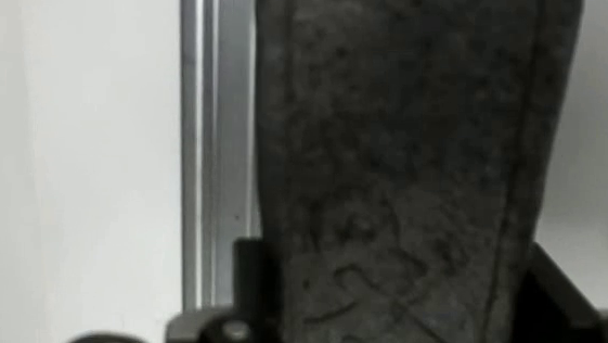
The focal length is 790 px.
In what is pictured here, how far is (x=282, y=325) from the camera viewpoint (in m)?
0.150

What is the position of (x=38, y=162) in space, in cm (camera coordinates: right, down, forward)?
(-14.6, -0.5, 42.7)

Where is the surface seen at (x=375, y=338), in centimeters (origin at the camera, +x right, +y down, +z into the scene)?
(1.3, 3.1, 14.9)

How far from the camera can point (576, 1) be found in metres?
0.122

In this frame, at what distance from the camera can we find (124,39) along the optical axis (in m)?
0.331

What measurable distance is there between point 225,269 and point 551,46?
98mm

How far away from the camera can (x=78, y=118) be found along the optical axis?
0.378m

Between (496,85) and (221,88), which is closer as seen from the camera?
(496,85)

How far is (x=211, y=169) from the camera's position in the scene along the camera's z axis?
0.601 feet

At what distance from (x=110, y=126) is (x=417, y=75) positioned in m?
0.251

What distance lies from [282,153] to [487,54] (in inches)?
1.41

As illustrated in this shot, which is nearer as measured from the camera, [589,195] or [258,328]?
[258,328]

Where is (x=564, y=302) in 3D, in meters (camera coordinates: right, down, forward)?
(0.044, 0.023, 0.140)

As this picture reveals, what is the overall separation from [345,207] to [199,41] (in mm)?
60

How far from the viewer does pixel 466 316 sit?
14.6cm

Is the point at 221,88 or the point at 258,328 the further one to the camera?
the point at 221,88

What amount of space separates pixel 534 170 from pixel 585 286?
0.079 meters

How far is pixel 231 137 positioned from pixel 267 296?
0.054 meters

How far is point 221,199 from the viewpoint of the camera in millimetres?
187

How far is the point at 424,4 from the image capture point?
0.397 feet

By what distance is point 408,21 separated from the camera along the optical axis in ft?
0.401
